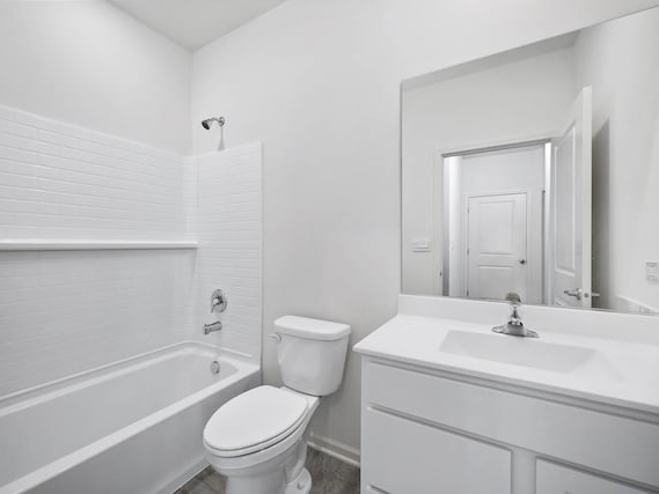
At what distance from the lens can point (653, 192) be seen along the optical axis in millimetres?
1073

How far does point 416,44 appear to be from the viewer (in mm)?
1465

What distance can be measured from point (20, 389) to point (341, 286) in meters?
1.69

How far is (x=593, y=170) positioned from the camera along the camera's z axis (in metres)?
1.17

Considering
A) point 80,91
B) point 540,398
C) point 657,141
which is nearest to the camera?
point 540,398

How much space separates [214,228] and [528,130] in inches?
73.9

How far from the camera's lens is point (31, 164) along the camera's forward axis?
1.49 metres

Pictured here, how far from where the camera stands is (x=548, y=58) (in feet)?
4.04

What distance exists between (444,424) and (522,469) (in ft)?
0.65

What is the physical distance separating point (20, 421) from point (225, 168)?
1.72 metres

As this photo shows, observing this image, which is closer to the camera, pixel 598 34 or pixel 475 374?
pixel 475 374

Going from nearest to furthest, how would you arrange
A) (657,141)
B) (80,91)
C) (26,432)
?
(657,141) < (26,432) < (80,91)

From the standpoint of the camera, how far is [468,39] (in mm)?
1359

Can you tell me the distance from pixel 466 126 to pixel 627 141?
534 mm

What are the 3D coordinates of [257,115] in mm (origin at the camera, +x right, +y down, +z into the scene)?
(-473, -858, 1958)

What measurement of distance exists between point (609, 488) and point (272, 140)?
6.43ft

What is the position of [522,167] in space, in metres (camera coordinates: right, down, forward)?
(0.78, -0.32, 1.28)

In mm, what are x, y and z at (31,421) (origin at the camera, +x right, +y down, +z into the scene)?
(-1447, 849, 1401)

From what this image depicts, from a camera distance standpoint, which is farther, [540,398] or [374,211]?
[374,211]

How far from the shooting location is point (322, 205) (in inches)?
67.9

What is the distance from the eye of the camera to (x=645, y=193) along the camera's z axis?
3.57ft

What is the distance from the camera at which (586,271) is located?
1.18 m

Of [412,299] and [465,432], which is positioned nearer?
[465,432]
